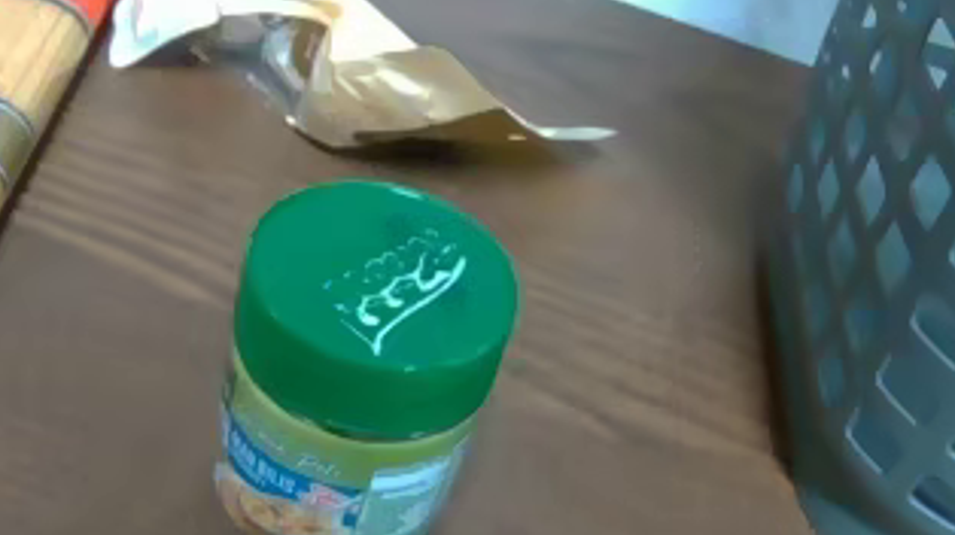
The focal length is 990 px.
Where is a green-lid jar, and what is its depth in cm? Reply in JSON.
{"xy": [372, 378], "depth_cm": 21.1}
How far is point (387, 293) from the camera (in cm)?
22.6
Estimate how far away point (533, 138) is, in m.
0.412
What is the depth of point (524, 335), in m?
0.356
